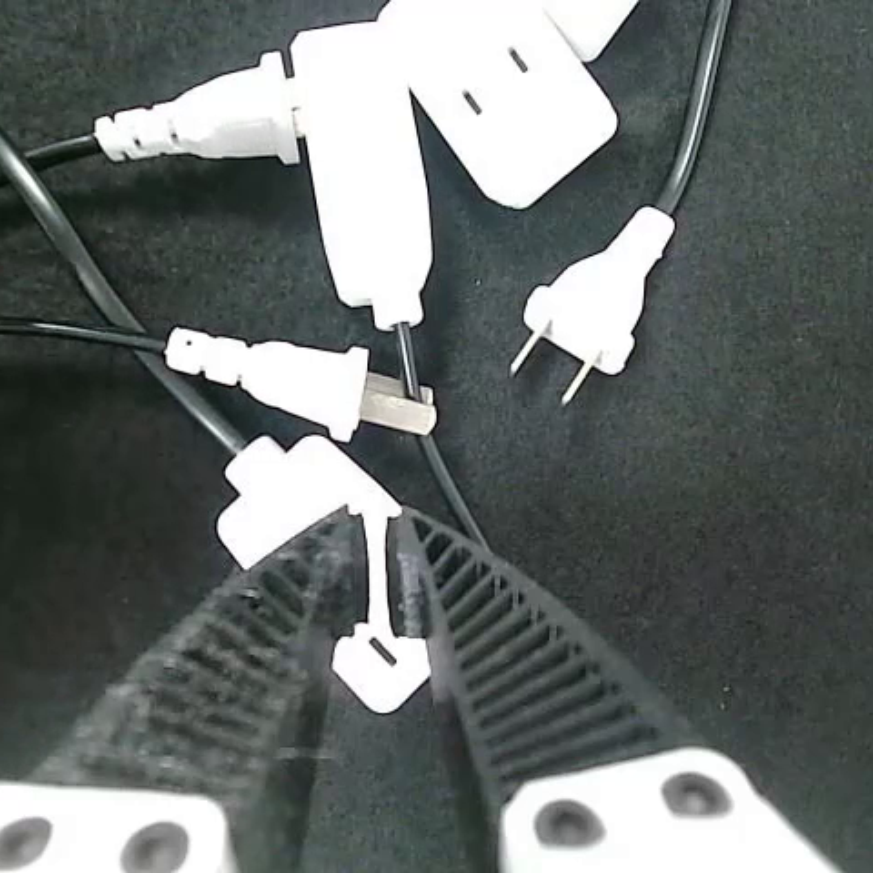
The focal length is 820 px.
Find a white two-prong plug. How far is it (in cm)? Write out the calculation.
Location: (592, 315)
Edge pixels: (547, 283), (640, 316)
Apparent span = √((640 - 547)² + (316 - 283)²) = 99 px
Real span ≈ 2.1 cm
Distance = focal length × real span / apparent span = 820 × 2.1 / 99 = 17.4 cm
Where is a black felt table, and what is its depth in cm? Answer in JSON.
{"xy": [855, 457], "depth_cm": 19.1}
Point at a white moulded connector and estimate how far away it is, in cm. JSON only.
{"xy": [368, 664], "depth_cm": 15.1}
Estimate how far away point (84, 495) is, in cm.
16.9
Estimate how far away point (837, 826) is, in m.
0.18
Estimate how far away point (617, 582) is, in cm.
18.1
